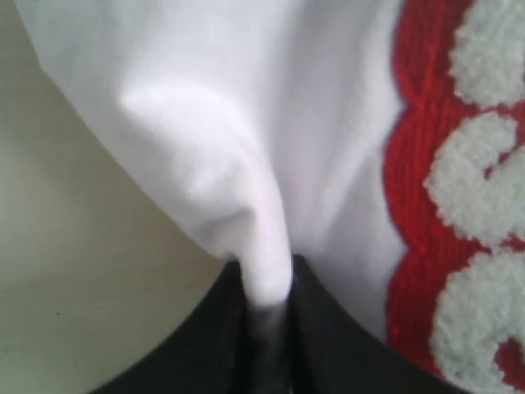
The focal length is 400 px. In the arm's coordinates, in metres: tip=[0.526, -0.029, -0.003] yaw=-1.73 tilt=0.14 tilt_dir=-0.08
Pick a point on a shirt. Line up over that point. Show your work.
Shirt: at (267, 263)
Going straight down, the gripper lands at: (266, 286)
Error right in the image ≈ 0.001 m
Error up in the image ≈ 0.014 m
Image right, in the arm's axes = (cos(yaw), sin(yaw)) = (cos(-1.73), sin(-1.73)) = (-0.159, -0.987)
Image up, in the arm's axes = (-sin(yaw), cos(yaw)) = (0.987, -0.159)
Move = error right × image right + error up × image up = 0.001 × (-0.159, -0.987) + 0.014 × (0.987, -0.159) = (0.014, -0.003) m
Target = tip + move = (0.526, -0.029) + (0.014, -0.003) = (0.540, -0.032) m
Length of the move = √(0.014² + (-0.003)²) = 0.014 m
Lined up before the move (within 0.02 m)? 0.014 < 0.02, so yes
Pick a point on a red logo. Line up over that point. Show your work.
Red logo: at (414, 206)
Going straight down, the gripper lands at: (266, 286)
Error right in the image ≈ 0.042 m
Error up in the image ≈ 0.025 m
Image right, in the arm's axes = (cos(yaw), sin(yaw)) = (cos(-1.73), sin(-1.73)) = (-0.159, -0.987)
Image up, in the arm's axes = (-sin(yaw), cos(yaw)) = (0.987, -0.159)
Move = error right × image right + error up × image up = 0.042 × (-0.159, -0.987) + 0.025 × (0.987, -0.159) = (0.018, -0.045) m
Target = tip + move = (0.526, -0.029) + (0.018, -0.045) = (0.544, -0.074) m
Length of the move = √(0.018² + (-0.045)²) = 0.048 m
Lined up before the move (within 0.02 m)? 0.048 ≥ 0.02, so no
